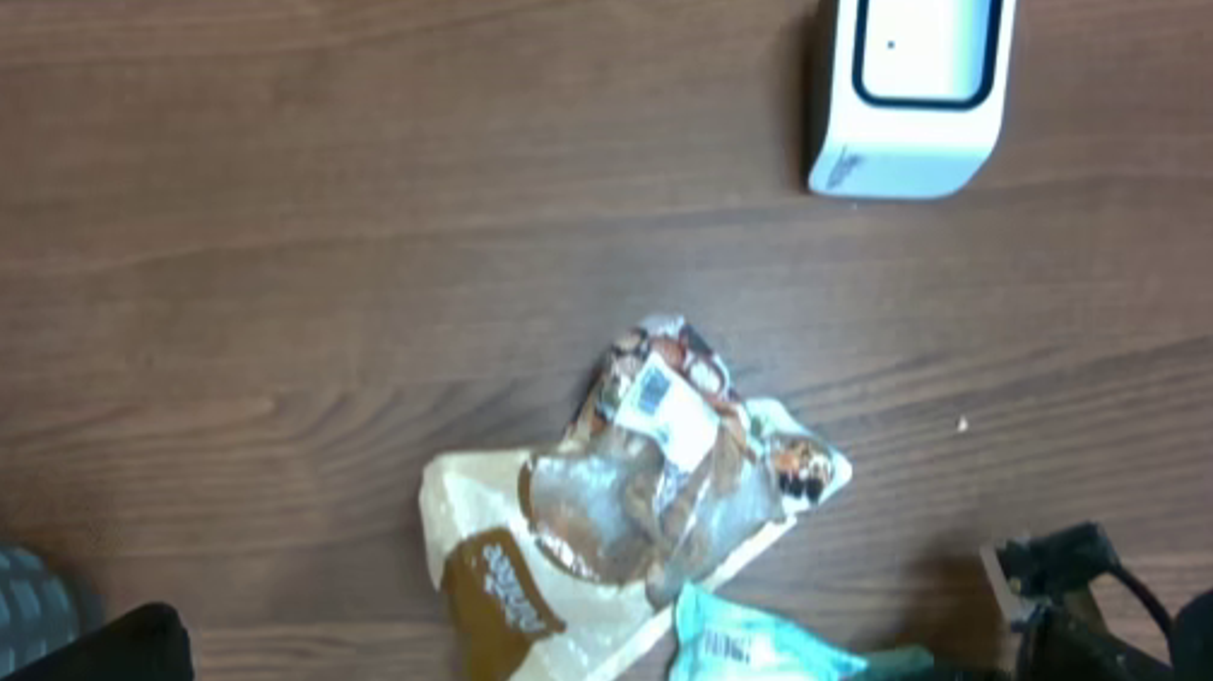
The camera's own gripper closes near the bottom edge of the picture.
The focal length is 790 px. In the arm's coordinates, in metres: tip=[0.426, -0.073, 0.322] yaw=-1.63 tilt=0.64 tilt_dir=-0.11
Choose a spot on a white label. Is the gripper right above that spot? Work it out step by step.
White label: pixel (665, 410)
Where the gripper would land: (565, 555)
Error right in the image: about 0.048 m
Error up in the image: about 0.069 m
Image right, in the arm's axes = (cos(yaw), sin(yaw)) = (cos(-1.63), sin(-1.63)) = (-0.059, -0.998)
Image up, in the arm's axes = (-sin(yaw), cos(yaw)) = (0.998, -0.059)
Move = error right * image right + error up * image up = 0.048 * (-0.059, -0.998) + 0.069 * (0.998, -0.059) = (0.066, -0.052) m
Goal = tip + move = (0.426, -0.073) + (0.066, -0.052) = (0.492, -0.125) m
Length of the move = sqrt(0.066^2 + (-0.052)^2) = 0.084 m
Lined up (within 0.02 m)? 0.084 >= 0.02, so no
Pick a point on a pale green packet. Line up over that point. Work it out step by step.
Pale green packet: pixel (756, 672)
Where the gripper would land: (565, 555)
Error right in the image: about 0.095 m
Error up in the image: about -0.057 m
Image right, in the arm's axes = (cos(yaw), sin(yaw)) = (cos(-1.63), sin(-1.63)) = (-0.059, -0.998)
Image up, in the arm's axes = (-sin(yaw), cos(yaw)) = (0.998, -0.059)
Move = error right * image right + error up * image up = 0.095 * (-0.059, -0.998) + (-0.057) * (0.998, -0.059) = (-0.062, -0.091) m
Goal = tip + move = (0.426, -0.073) + (-0.062, -0.091) = (0.364, -0.164) m
Length of the move = sqrt((-0.062)^2 + (-0.091)^2) = 0.110 m
Lined up before the move (within 0.02 m)? 0.110 >= 0.02, so no
